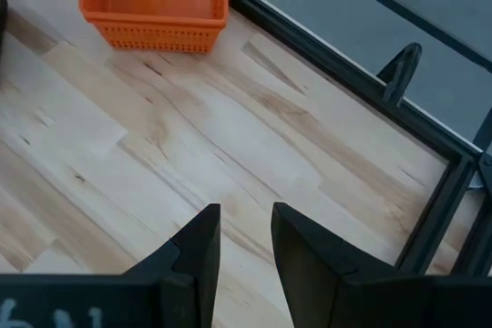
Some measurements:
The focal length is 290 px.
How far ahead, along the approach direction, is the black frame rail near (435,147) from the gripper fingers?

Looks like 0.257 metres.

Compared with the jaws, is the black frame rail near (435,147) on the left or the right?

That's right.

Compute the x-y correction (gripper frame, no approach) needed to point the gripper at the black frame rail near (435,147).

It's 0.260 metres right and 0.050 metres down.

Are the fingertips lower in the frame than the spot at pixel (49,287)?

No.

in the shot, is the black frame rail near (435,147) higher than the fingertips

Yes.

